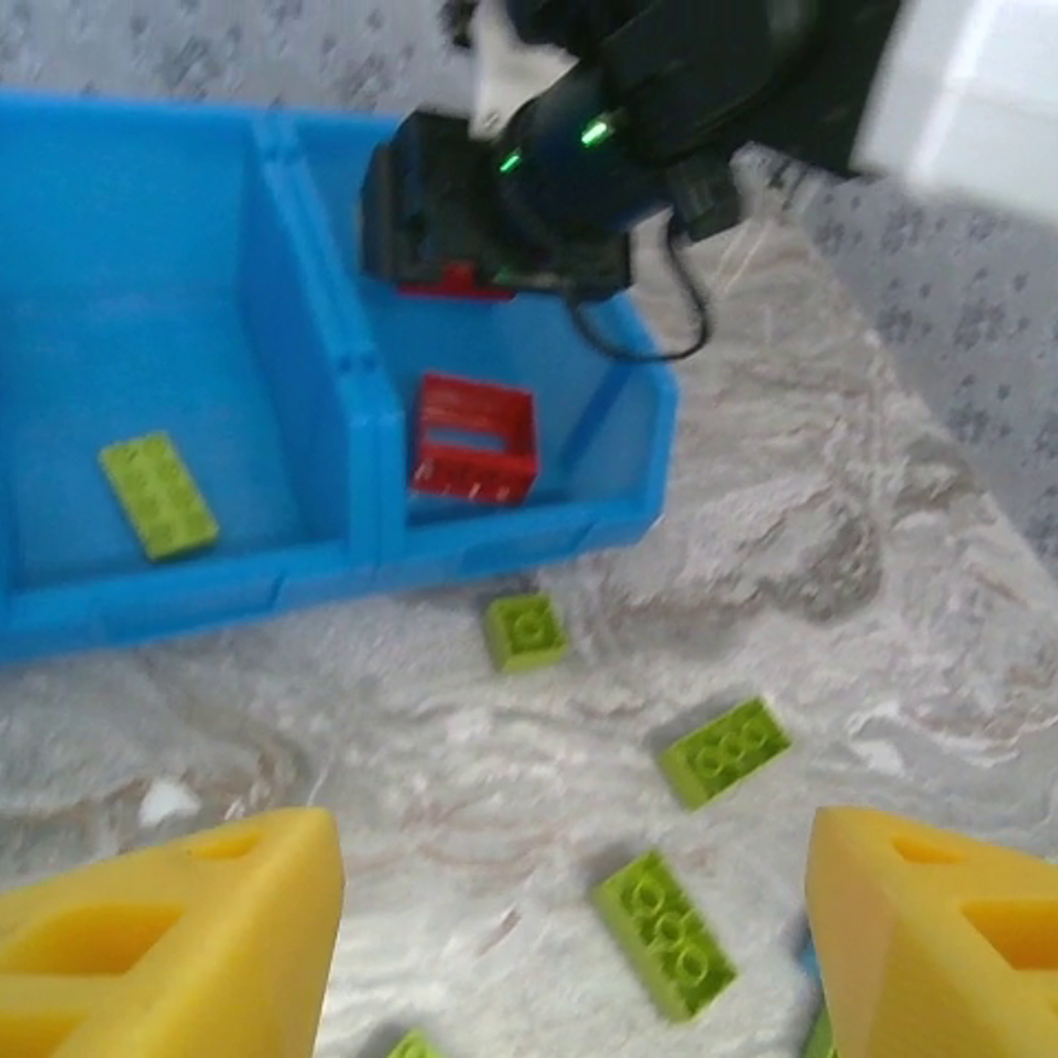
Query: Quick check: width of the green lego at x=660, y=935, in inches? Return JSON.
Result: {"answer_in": 1.4}
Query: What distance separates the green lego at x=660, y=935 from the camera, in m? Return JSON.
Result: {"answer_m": 0.372}
